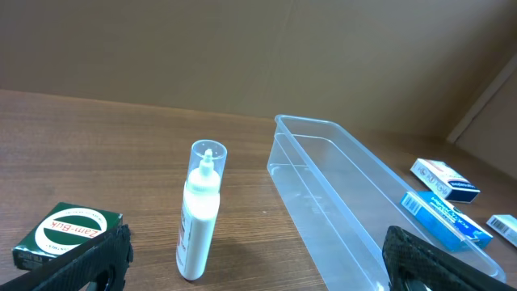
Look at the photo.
[request] If an object sitting exactly at the photo's centre swapped places with the blue box at (447, 223), which way would the blue box at (447, 223) move, right or left? Format: JSON
[reply] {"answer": "left"}
[request] To reach the green box at (74, 223) from the image centre, should the gripper move away from or towards the image's right edge? Format: JSON
[reply] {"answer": "away from"}
[request] If the container at (354, 189) were knocked straight sideways toward the closer of the photo's left and right edges, which edge would it head for, right or left? Format: JSON
[reply] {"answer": "right"}
[request] Viewing the camera frame correctly, on which side of the gripper is the bottle at (199, 207), left or right? Format: JSON
[reply] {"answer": "left"}
[request] Sharing only one half of the picture, right or left, which half would mostly show the blue box at (447, 223)? Format: JSON
[reply] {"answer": "right"}
